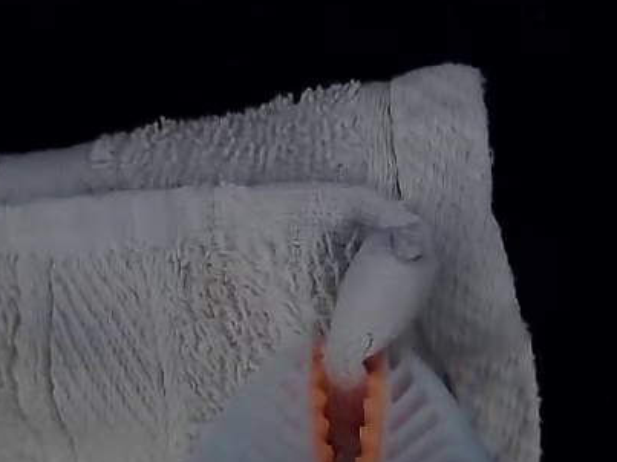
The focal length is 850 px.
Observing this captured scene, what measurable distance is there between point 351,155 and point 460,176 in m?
0.017

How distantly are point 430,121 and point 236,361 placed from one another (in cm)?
5.0

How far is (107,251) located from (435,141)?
58 millimetres

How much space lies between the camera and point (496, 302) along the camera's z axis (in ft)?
0.438

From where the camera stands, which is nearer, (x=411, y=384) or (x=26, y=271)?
(x=411, y=384)

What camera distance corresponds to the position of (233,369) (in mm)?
139

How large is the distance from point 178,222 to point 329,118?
0.030 meters

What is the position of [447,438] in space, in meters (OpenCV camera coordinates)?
(0.019, 0.029, 0.113)

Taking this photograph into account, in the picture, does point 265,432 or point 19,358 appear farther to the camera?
point 19,358

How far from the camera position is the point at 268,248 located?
134 mm

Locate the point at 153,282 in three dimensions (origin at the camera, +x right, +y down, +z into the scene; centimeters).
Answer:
(-2.6, 0.9, 14.0)

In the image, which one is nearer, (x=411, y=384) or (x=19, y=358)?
(x=411, y=384)

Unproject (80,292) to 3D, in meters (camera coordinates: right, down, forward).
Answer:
(-0.040, 0.011, 0.143)

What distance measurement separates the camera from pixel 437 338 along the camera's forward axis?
0.133 metres

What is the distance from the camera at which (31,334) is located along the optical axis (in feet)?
0.479

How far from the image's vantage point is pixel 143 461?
14.8 cm

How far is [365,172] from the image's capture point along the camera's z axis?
0.133 metres

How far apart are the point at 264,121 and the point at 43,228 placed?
0.043 meters

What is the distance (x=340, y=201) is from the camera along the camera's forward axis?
13.0 centimetres

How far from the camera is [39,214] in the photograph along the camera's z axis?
143mm

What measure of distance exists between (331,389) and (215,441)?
0.064 ft
